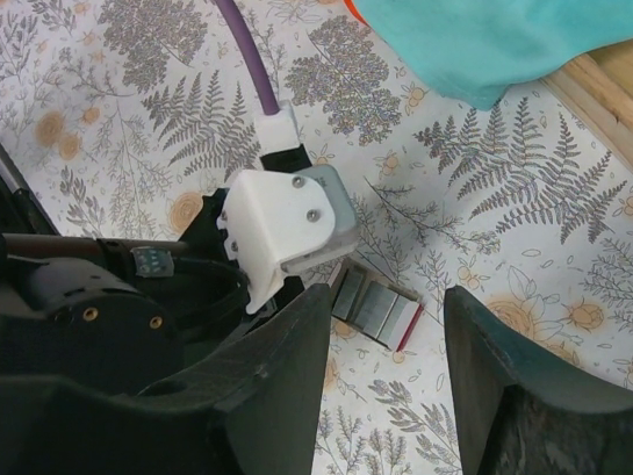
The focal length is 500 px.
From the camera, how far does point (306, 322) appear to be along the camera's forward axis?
10.9 centimetres

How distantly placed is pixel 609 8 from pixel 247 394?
0.35 m

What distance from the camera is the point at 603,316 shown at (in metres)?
0.31

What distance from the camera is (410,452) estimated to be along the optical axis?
345 millimetres

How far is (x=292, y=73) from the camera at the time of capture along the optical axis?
0.45m

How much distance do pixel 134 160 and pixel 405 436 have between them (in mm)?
357

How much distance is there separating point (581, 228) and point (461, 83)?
0.14m

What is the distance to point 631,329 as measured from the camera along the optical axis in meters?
0.30

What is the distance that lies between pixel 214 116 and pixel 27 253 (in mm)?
283

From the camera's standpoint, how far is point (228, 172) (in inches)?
18.11

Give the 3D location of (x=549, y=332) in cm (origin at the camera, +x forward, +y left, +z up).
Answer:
(32.0, -15.7, -6.4)

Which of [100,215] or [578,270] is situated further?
[100,215]

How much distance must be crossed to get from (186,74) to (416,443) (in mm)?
392

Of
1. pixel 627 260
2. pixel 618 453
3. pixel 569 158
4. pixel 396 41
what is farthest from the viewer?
pixel 396 41

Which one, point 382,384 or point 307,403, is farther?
point 382,384

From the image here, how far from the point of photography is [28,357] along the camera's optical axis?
15.8 centimetres

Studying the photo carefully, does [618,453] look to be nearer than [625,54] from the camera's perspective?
Yes

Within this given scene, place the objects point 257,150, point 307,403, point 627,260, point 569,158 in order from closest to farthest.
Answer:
point 307,403 < point 627,260 < point 569,158 < point 257,150

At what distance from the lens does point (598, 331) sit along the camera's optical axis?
306 millimetres

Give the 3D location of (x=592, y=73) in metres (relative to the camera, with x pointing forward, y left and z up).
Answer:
(0.288, -0.171, 0.102)

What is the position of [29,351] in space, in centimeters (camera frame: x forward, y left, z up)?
(15.8, 8.2, -3.3)

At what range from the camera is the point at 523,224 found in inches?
13.42

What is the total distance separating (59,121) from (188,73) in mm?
163
